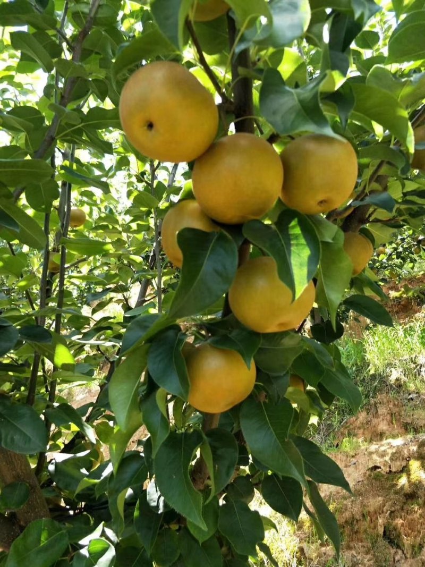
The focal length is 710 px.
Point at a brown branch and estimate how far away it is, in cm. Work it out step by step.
Pixel: (204, 61)
Edges: (186, 20), (224, 102)
Size in pixels = √((224 − 186)² + (102 − 20)²) = 90 px
Actual size ≈ 7.9 cm
Distance = focal length × actual size ÷ size in pixels = 710 × 7.9 ÷ 90 = 62.3 cm
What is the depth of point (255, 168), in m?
0.60
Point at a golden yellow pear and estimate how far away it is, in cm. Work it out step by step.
Pixel: (167, 112)
Edges: (135, 71), (200, 154)
Size in pixels = √((200 − 135)² + (154 − 71)²) = 105 px
Actual size ≈ 8.7 cm
Distance = focal length × actual size ÷ size in pixels = 710 × 8.7 ÷ 105 = 58.8 cm
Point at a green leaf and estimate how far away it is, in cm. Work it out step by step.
Pixel: (332, 275)
Edges: (333, 326), (338, 229)
Size in pixels = √((338 − 333)² + (326 − 229)²) = 97 px
Actual size ≈ 9.0 cm
Distance = focal length × actual size ÷ size in pixels = 710 × 9.0 ÷ 97 = 65.9 cm
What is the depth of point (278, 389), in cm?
76.3
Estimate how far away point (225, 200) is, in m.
0.62
